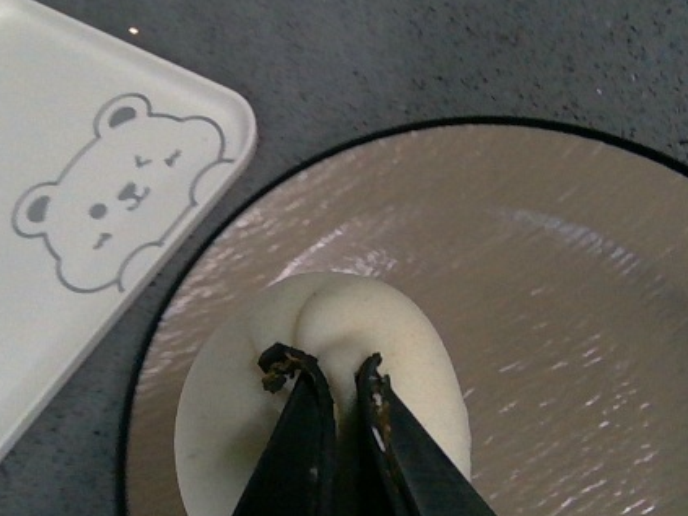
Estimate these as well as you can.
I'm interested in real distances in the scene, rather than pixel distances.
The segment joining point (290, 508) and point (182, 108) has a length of 30.0cm.
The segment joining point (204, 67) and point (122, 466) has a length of 22.8cm.
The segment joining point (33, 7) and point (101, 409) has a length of 28.3cm.
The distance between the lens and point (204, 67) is 35.1cm.
